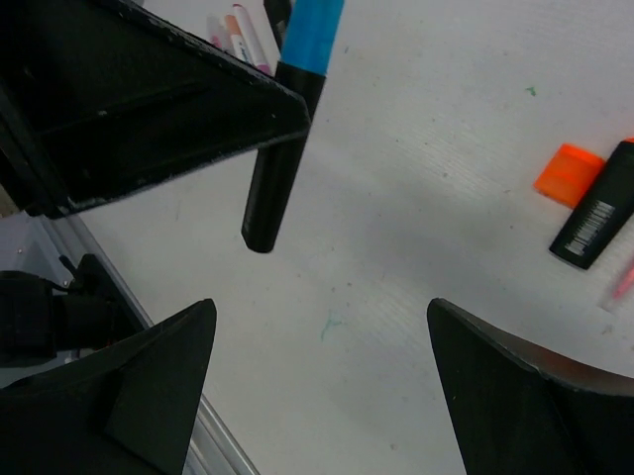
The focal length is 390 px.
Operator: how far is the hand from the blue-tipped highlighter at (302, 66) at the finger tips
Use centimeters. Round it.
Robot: 8cm.
